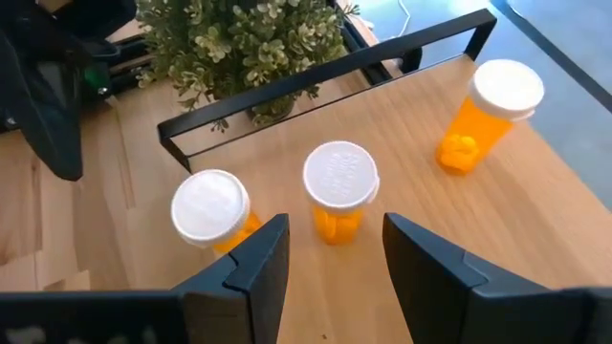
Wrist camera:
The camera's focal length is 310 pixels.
**Question:** What tool-frame translation puts the tip on the black frame rail located at <392, 49>? Reply in plain English.
**Answer:** 3.4 cm to the right, 6.0 cm up and 8.9 cm forward in the hand's frame.

**Question:** What is the separation between the fingertips and the orange bottle located at <502, 100>? Reply in plain English.
**Answer:** roughly 7.8 cm

**Question:** Depth estimate for the white cap located at <211, 204>, please. Reply in plain English.
**Answer:** Somewhere near 10.6 cm.

**Question:** what's the side-to-side gap from the fingers to the white cap located at <211, 204>
Reply in plain English.
**Answer:** That's 4.5 cm to the left.

